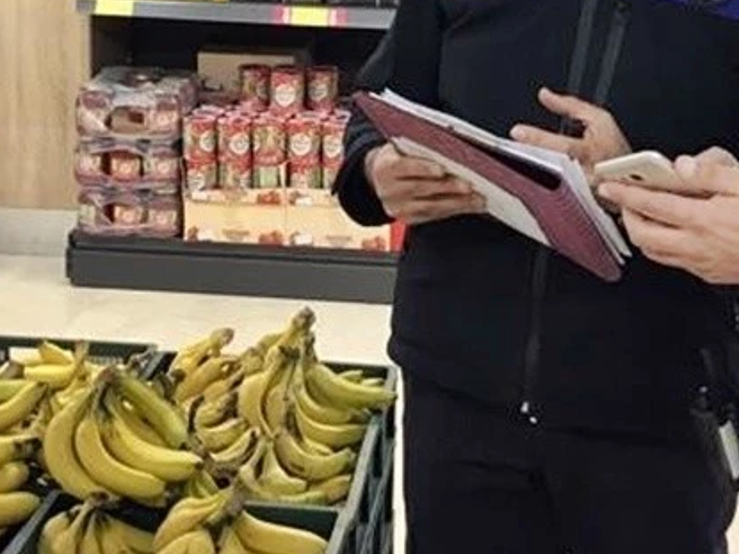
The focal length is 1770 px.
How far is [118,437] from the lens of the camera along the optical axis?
97.5 inches

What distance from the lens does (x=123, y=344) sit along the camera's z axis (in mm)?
3010

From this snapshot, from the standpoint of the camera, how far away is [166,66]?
6.28 m

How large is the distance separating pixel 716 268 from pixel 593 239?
235 millimetres

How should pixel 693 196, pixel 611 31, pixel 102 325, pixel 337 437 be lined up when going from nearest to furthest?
pixel 693 196, pixel 611 31, pixel 337 437, pixel 102 325

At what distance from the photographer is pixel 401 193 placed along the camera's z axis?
2249mm

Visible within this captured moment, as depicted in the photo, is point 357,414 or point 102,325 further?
point 102,325

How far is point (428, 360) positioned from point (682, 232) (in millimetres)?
589

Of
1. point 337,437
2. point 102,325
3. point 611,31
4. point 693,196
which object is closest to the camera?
point 693,196

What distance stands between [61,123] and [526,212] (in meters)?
4.23

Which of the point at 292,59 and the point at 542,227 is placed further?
the point at 292,59

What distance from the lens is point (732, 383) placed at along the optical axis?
222 cm

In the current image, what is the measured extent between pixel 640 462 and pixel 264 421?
28.9 inches

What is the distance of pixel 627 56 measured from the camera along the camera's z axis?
217 centimetres

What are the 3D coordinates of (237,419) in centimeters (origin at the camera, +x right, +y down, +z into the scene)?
(-21, 22, 279)

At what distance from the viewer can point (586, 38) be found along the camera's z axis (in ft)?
7.17

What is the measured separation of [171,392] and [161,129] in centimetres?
289

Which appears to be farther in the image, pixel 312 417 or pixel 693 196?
pixel 312 417

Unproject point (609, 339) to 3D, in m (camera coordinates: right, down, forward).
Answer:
(0.30, 0.08, 2.20)

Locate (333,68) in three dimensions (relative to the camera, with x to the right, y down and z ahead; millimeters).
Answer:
(-120, -702, 5928)

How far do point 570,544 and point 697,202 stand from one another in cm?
69

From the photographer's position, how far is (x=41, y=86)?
6.01 meters

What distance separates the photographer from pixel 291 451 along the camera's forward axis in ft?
8.61
